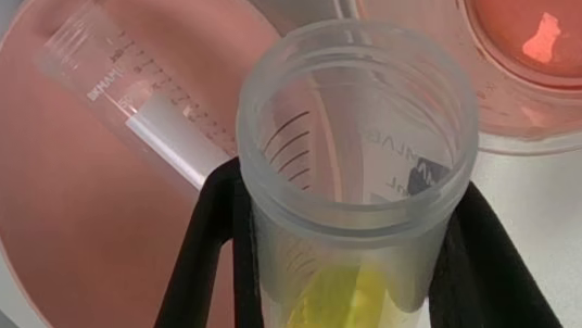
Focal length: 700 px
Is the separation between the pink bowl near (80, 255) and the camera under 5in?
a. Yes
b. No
b
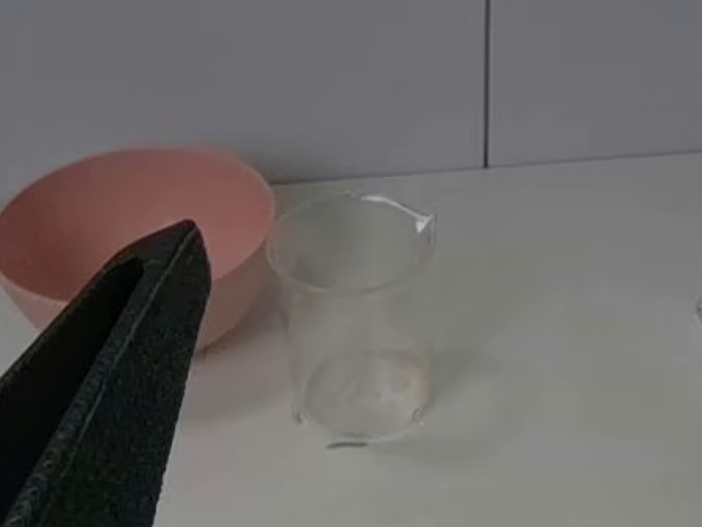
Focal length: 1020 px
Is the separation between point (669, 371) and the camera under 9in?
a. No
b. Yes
a
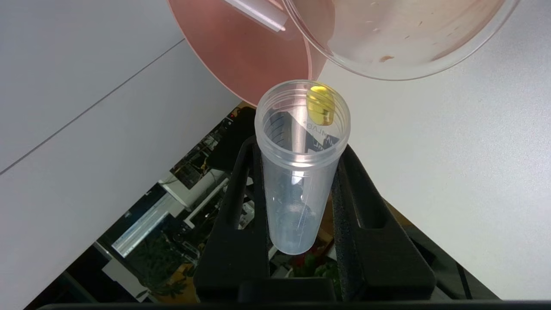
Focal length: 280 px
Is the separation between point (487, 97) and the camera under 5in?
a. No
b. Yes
a
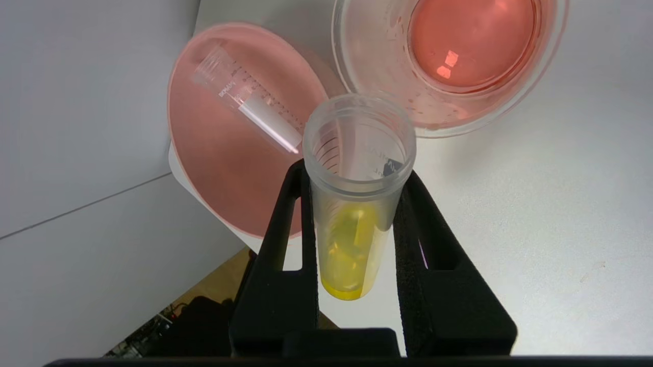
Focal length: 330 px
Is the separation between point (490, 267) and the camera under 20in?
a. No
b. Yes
b
